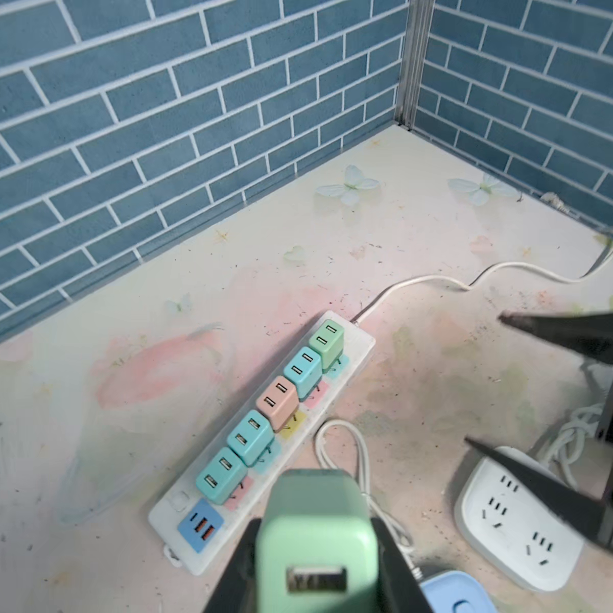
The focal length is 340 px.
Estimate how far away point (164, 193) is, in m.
0.562
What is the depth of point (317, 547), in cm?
7.0
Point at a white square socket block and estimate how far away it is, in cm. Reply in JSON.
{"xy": [509, 526], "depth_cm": 32.0}
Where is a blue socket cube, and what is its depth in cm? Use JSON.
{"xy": [250, 437], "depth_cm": 33.2}
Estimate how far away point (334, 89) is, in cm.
65.1
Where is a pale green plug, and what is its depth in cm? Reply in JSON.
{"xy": [314, 541], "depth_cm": 7.0}
